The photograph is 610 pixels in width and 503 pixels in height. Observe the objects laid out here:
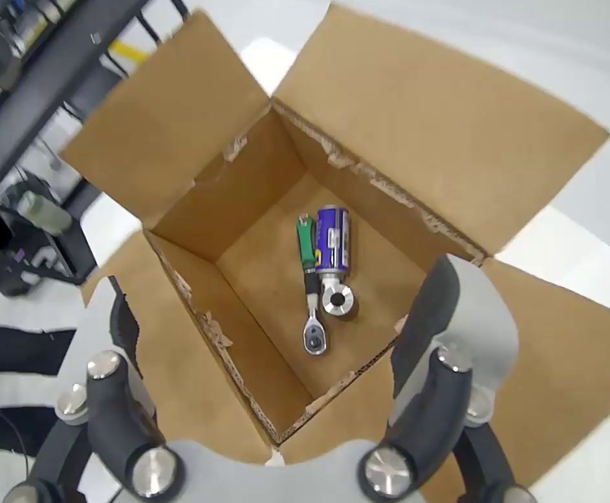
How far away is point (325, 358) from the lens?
0.415 m

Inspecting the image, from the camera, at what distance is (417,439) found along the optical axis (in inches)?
2.59

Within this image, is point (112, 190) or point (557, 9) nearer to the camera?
point (112, 190)

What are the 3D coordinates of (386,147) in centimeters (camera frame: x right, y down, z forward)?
(7.9, -9.9, 30.6)

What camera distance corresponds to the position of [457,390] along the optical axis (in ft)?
0.235

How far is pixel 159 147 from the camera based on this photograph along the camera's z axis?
1.202ft

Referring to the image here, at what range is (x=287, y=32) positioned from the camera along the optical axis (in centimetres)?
147.2

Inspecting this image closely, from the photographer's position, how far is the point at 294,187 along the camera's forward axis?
509 mm

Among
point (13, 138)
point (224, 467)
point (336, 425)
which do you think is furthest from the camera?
point (13, 138)

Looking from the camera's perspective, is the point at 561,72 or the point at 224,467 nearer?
the point at 224,467

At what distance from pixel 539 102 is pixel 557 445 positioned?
24.5 cm

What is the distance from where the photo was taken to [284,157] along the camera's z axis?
18.16 inches

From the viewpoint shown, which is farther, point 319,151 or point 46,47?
point 46,47

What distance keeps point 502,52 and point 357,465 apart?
1.523 meters

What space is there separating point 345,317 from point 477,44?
132.8 cm

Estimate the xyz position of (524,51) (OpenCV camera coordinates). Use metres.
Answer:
(0.811, -0.733, 1.121)

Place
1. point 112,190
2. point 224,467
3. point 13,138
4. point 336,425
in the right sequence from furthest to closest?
1. point 13,138
2. point 112,190
3. point 336,425
4. point 224,467

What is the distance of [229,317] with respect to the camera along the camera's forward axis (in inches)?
15.48

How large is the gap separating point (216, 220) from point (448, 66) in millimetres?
344

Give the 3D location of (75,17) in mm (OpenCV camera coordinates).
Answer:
(-583, -595, 711)

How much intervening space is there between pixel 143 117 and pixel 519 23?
4.889 feet

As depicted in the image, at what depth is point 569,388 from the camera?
16.9 centimetres

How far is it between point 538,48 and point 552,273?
3.963 feet
